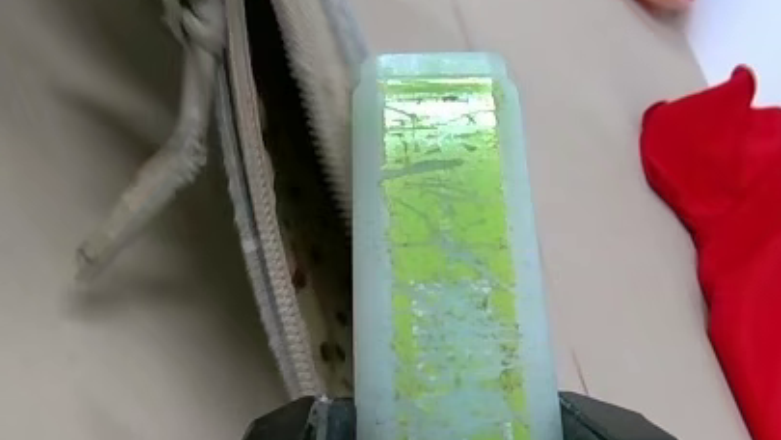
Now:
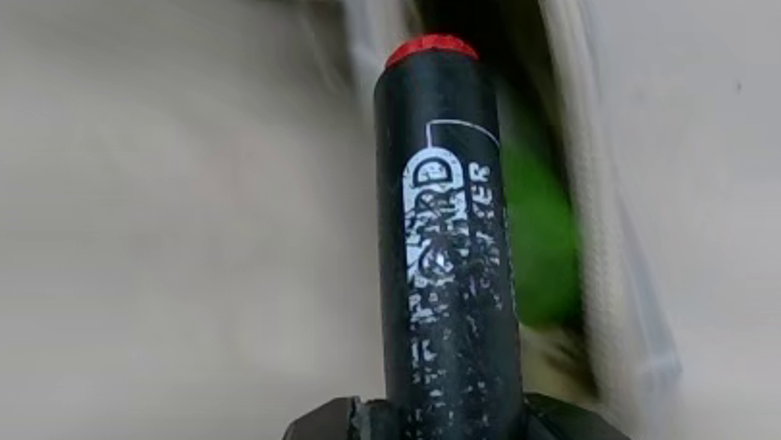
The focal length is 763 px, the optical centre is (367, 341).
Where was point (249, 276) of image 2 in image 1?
out of view
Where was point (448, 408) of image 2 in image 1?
moved
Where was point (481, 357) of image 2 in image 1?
moved
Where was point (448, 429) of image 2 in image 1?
moved
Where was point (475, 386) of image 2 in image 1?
moved
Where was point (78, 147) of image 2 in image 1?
out of view
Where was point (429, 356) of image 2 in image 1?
moved
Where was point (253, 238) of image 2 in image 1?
out of view
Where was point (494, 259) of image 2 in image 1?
moved
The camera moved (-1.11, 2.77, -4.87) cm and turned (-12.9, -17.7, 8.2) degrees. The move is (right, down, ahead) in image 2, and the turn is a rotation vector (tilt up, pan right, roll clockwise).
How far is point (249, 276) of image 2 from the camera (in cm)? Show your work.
Match in image 1: out of view, so can't triangulate
Depth ≈ 18.9 cm
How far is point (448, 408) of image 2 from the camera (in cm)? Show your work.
Match in image 1: it moved, so can't triangulate
Depth ≈ 8.5 cm
